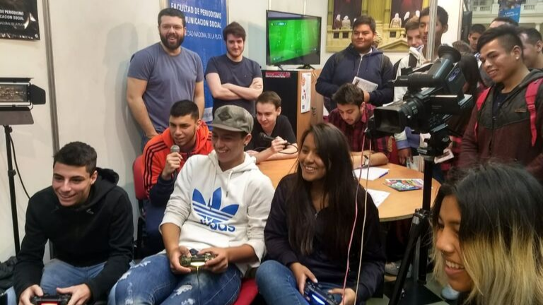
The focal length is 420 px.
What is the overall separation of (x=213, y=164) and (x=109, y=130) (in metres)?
1.32

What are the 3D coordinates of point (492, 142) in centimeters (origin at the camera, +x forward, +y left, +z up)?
(204, -107, 5)

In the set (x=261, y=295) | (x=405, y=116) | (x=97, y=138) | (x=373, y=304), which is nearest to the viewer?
(x=405, y=116)

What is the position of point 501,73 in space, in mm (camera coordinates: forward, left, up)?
(1982, -1086, 375)

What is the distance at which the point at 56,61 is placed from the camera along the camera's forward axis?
249cm

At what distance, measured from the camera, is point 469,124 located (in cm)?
224

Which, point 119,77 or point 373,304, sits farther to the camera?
point 119,77

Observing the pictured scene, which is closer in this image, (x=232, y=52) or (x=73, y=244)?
(x=73, y=244)

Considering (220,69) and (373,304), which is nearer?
(373,304)

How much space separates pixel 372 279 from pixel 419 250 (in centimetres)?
68

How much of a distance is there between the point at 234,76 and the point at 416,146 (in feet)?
5.26

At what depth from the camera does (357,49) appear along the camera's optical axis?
3475mm

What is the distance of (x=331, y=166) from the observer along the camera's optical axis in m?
1.63

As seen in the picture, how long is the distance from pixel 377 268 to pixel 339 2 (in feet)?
16.1

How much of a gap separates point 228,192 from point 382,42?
14.9ft

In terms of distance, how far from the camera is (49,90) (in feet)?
8.15

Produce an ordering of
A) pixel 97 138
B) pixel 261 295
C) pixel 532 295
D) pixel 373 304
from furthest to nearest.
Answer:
pixel 97 138
pixel 373 304
pixel 261 295
pixel 532 295

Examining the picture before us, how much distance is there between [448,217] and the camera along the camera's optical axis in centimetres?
96

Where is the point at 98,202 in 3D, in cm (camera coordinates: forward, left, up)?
(177, 73, -21)

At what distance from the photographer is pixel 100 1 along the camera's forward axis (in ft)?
9.00

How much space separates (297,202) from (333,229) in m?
0.18

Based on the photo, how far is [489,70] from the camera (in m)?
2.02

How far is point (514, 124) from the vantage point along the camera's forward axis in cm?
193
